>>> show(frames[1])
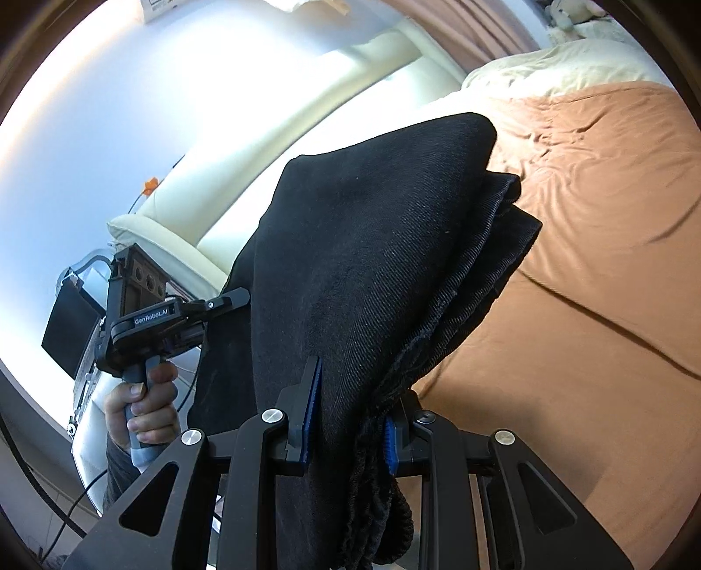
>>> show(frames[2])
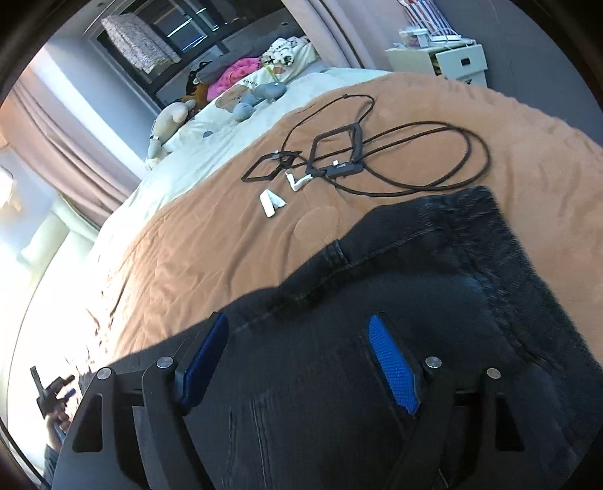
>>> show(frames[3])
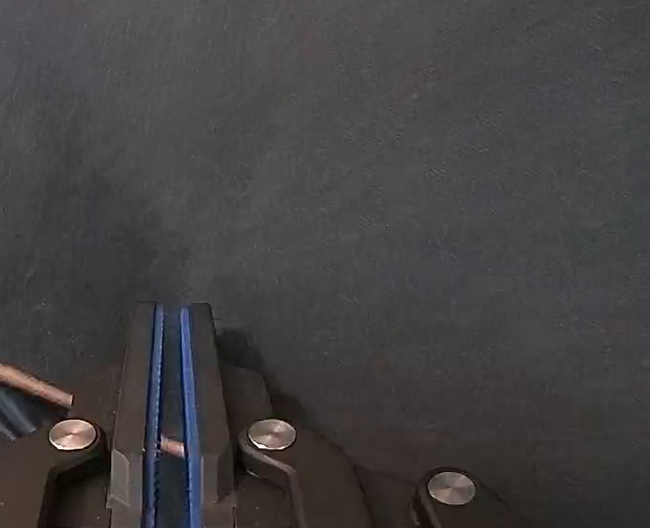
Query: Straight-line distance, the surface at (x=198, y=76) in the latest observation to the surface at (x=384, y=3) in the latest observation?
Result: 1.9 in
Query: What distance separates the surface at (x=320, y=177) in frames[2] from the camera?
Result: 12.5 in
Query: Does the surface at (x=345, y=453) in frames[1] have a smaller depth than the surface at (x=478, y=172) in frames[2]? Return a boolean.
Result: true
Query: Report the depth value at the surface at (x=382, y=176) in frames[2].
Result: 10.1 in
